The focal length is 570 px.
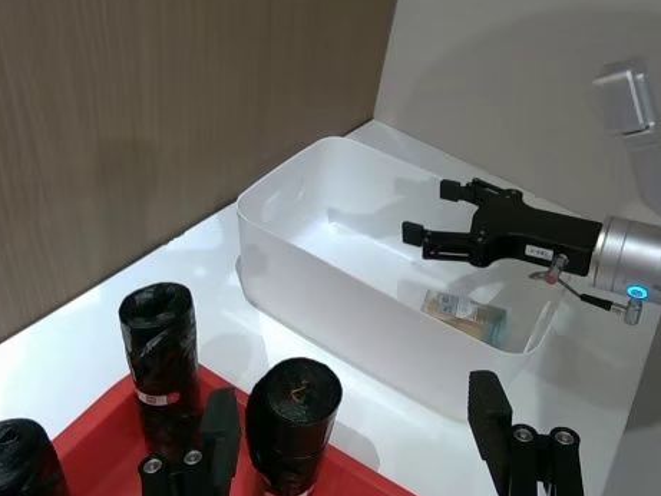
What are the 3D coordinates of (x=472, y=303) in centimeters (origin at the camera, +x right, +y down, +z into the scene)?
(16.0, 6.2, 64.3)

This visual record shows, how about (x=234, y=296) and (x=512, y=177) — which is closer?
(x=234, y=296)

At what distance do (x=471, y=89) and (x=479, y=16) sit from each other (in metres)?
0.104

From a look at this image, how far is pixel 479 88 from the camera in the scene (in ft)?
2.635

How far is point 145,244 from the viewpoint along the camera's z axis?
623 mm

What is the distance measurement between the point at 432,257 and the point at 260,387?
0.200 meters

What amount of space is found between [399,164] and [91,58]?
0.332m

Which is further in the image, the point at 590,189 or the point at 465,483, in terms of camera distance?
the point at 590,189

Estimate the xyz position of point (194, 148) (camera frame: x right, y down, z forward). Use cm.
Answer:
(-14.8, -10.8, 60.7)

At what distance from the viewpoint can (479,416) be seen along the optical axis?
17.4 cm

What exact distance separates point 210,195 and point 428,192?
257 millimetres

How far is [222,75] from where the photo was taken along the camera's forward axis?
585 millimetres

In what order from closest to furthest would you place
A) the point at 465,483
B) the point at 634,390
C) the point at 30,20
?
the point at 30,20
the point at 465,483
the point at 634,390

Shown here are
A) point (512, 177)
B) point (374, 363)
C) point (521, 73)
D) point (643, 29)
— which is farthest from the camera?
point (512, 177)

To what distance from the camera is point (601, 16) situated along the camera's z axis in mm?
670

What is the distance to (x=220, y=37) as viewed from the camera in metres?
0.554

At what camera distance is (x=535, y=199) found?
833 millimetres

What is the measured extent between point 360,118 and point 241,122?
0.298 m

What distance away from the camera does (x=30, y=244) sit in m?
0.492

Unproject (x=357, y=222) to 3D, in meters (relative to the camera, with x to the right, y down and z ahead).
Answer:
(0.033, -0.031, 0.696)

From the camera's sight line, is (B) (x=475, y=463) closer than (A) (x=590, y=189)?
Yes

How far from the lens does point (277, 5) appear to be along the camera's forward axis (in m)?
0.599

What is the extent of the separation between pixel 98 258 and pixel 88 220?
0.053 m
